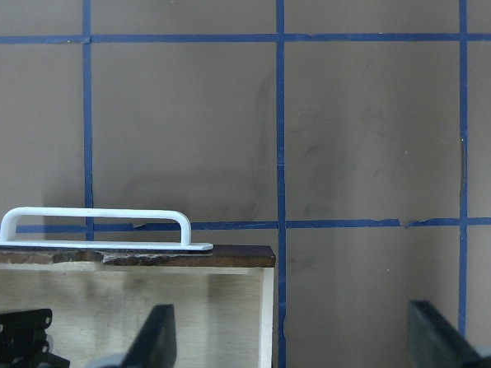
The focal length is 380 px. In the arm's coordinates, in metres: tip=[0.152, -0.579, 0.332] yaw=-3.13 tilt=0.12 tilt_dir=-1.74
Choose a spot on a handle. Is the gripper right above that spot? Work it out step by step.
Handle: pixel (8, 225)
Where the gripper would land: (265, 221)
Gap right in the image ≈ -0.232 m
Gap up in the image ≈ 0.018 m
Image right, in the arm's axes = (cos(yaw), sin(yaw)) = (cos(-3.13), sin(-3.13)) = (-1.000, -0.012)
Image up, in the arm's axes = (-sin(yaw), cos(yaw)) = (0.012, -1.000)
Move = gap right × image right + gap up × image up = -0.232 × (-1.000, -0.012) + 0.018 × (0.012, -1.000) = (0.232, -0.015) m
Target = tip + move = (0.152, -0.579) + (0.232, -0.015) = (0.384, -0.594) m
Length of the move = √(0.232² + (-0.015)²) = 0.232 m
Lined up (within 0.02 m)? 0.232 ≥ 0.02, so no
